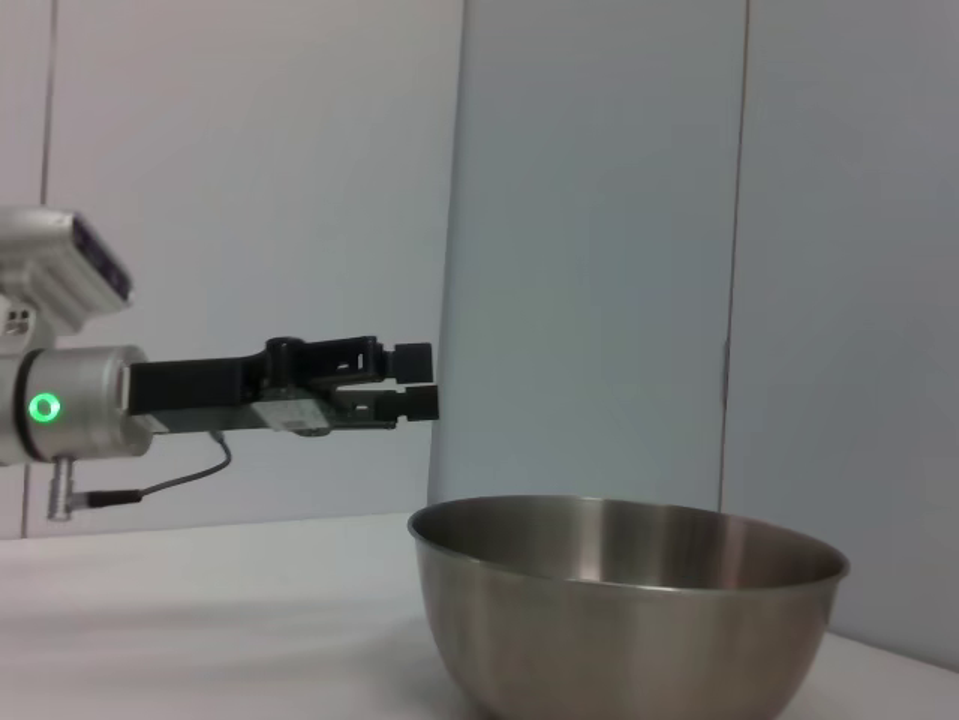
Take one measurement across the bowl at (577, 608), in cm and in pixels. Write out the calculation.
Physical size ≈ 18.1 cm
Edge pixels: (426, 608), (830, 608)
Size in the image = 830 - 426 = 404 px
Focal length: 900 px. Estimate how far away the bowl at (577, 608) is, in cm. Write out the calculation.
Depth = focal length · physical size / size in the image = 900 · 18.1 / 404 = 40.3 cm
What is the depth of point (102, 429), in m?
0.47
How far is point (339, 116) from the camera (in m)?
0.90
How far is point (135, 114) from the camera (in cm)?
78.2
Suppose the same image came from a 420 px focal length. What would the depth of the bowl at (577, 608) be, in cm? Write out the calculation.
Depth = focal length · physical size / size in the image = 420 · 18.1 / 404 = 18.8 cm
